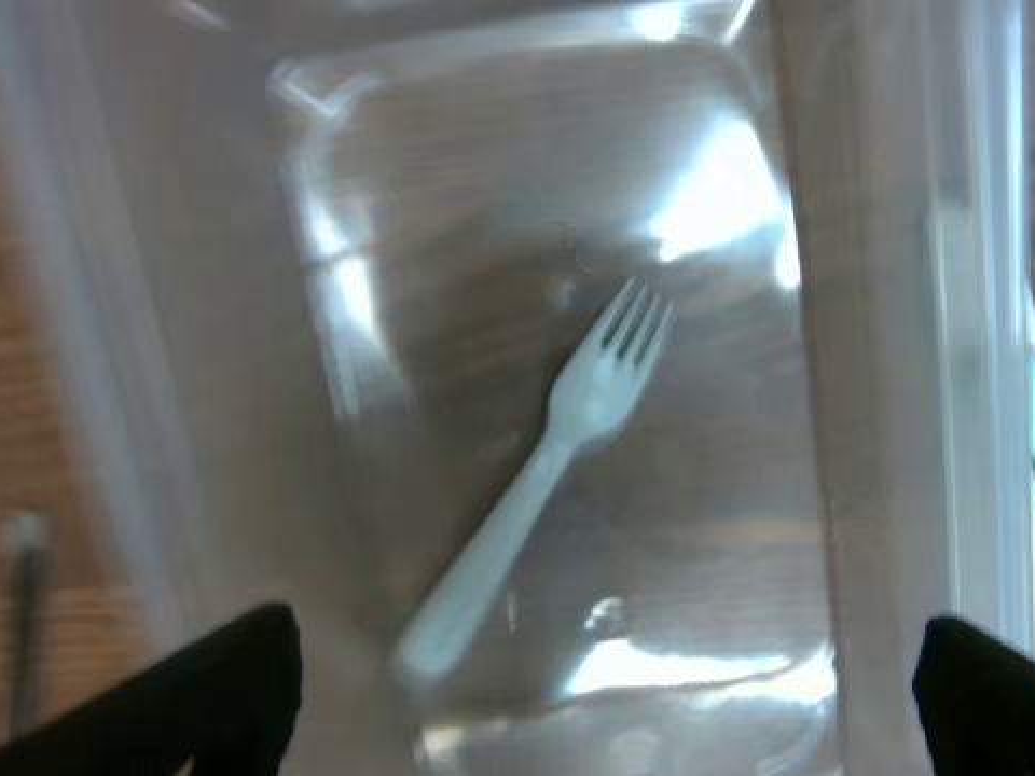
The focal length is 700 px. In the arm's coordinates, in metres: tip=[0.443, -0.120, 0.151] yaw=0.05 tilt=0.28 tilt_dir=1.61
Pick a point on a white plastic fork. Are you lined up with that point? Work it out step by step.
White plastic fork: at (598, 389)
Going straight down, the gripper lands at: (608, 410)
Error right in the picture ≈ -0.004 m
Error up in the picture ≈ 0.007 m
Picture right, in the arm's axes = (cos(yaw), sin(yaw)) = (cos(0.05), sin(0.05)) = (0.999, 0.050)
Picture up, in the arm's axes = (-sin(yaw), cos(yaw)) = (-0.050, 0.999)
Move = error right * picture right + error up * picture up = -0.004 * (0.999, 0.050) + 0.007 * (-0.050, 0.999) = (-0.004, 0.007) m
Goal = tip + move = (0.443, -0.120) + (-0.004, 0.007) = (0.439, -0.113) m
Distance to move = sqrt((-0.004)^2 + 0.007^2) = 0.008 m
Lined up (within 0.02 m)? 0.008 < 0.02, so yes
